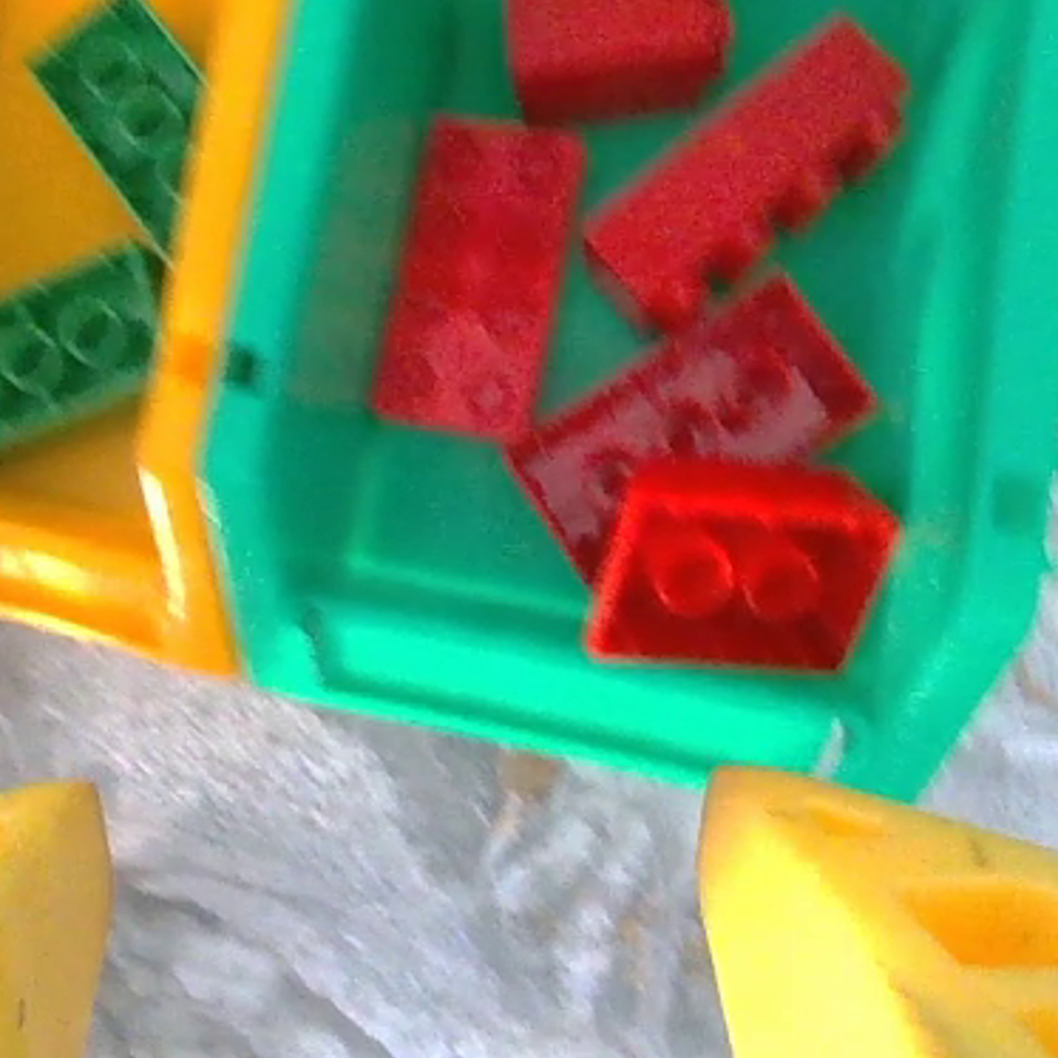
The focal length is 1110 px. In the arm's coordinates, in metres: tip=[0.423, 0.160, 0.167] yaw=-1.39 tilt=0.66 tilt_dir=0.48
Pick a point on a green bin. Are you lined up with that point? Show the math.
Green bin: at (957, 582)
Where the gripper would land, going straight down: (542, 713)
Offset right in the picture ~ 0.062 m
Offset up in the picture ~ 0.020 m
Picture right, in the arm's axes = (cos(yaw), sin(yaw)) = (cos(-1.39), sin(-1.39)) = (0.180, -0.984)
Picture up, in the arm's axes = (-sin(yaw), cos(yaw)) = (0.984, 0.180)
Move = offset right * picture right + offset up * picture up = 0.062 * (0.180, -0.984) + 0.020 * (0.984, 0.180) = (0.031, -0.057) m
Target = tip + move = (0.423, 0.160) + (0.031, -0.057) = (0.454, 0.103) m
Length of the move = sqrt(0.031**2 + (-0.057)**2) = 0.065 m
Lined up (within 0.02 m)? 0.065 >= 0.02, so no
